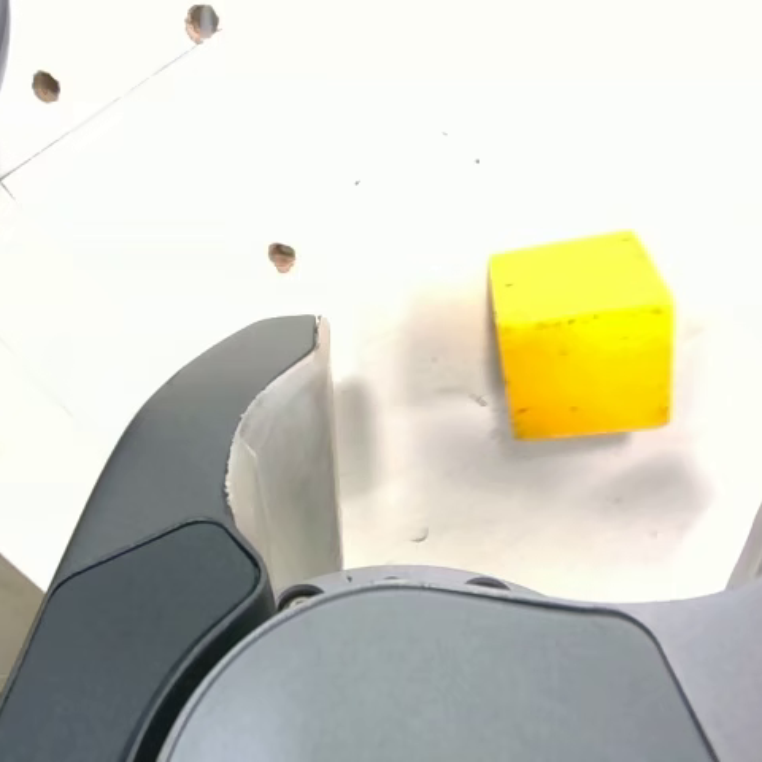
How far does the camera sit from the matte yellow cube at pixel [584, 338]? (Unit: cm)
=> 15.6
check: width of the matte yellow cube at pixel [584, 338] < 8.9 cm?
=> Yes
